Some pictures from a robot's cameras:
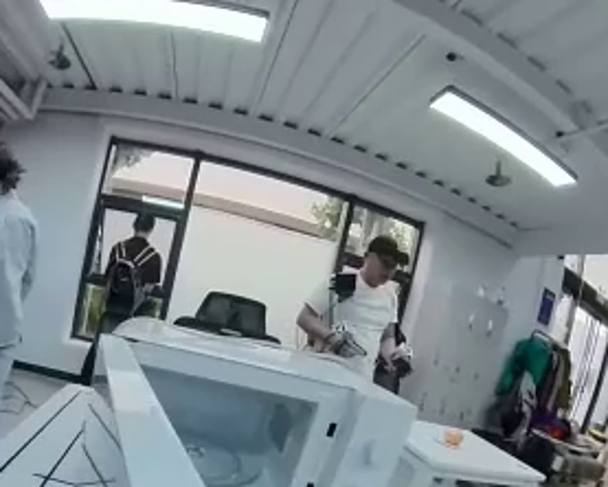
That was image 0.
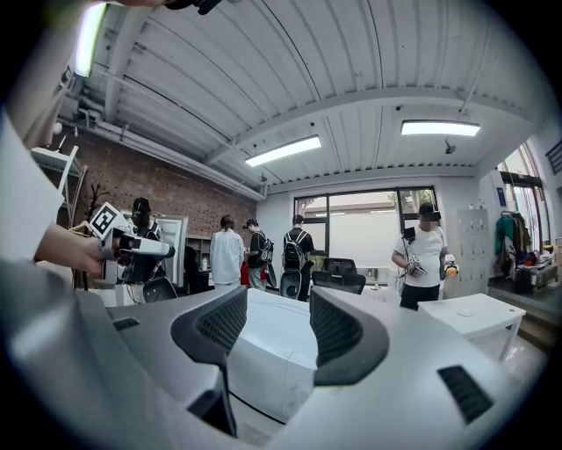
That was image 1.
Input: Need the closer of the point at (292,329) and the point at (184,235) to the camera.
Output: The point at (292,329) sits closer.
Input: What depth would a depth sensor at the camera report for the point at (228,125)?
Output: Around 1.67 m.
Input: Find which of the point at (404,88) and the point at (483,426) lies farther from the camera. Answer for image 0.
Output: The point at (483,426) is more distant.
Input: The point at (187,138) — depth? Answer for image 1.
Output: 1.83 m from the camera.
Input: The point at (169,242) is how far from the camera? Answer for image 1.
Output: 1.35 m.
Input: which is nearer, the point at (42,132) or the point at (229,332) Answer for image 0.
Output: Going with the point at (229,332).
